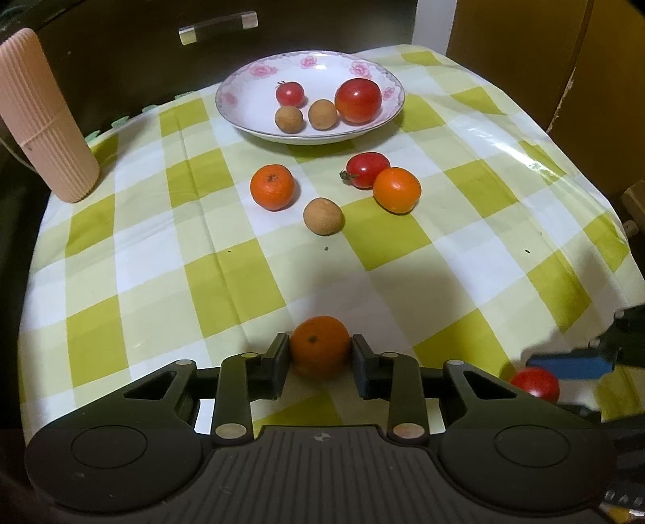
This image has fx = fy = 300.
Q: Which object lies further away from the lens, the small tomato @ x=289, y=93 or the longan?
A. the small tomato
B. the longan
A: A.
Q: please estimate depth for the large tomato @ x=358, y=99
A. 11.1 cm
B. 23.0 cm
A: B.
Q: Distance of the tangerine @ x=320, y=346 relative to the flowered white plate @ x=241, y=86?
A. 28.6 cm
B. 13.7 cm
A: A.
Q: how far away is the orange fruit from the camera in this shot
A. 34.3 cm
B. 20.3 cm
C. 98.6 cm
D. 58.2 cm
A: B.
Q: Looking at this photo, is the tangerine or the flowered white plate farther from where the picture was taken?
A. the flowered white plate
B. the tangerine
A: A.
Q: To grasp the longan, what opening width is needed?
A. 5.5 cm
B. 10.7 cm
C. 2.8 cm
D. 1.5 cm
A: C.
